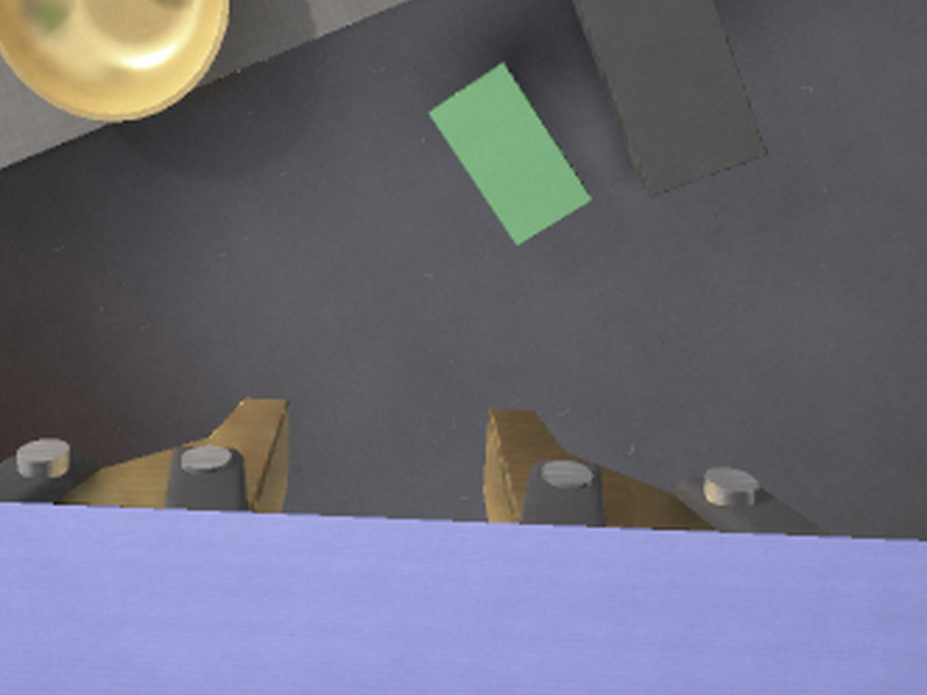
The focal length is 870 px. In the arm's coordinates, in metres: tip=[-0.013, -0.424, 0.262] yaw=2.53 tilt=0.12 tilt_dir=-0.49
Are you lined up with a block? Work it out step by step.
Block: pixel (509, 154)
Spot straight below the gripper: (476, 147)
Offset right in the image: about 0.013 m
Offset up in the image: about -0.003 m
Image right, in the arm's axes = (cos(yaw), sin(yaw)) = (cos(2.53), sin(2.53)) = (-0.819, 0.574)
Image up, in the arm's axes = (-sin(yaw), cos(yaw)) = (-0.574, -0.819)
Move = offset right * image right + offset up * image up = 0.013 * (-0.819, 0.574) + (-0.003) * (-0.574, -0.819) = (-0.009, 0.010) m
Target = tip + move = (-0.013, -0.424) + (-0.009, 0.010) = (-0.022, -0.414) m
Length of the move = sqrt((-0.009)^2 + 0.010^2) = 0.013 m
Lined up (within 0.02 m)? 0.013 < 0.02, so yes
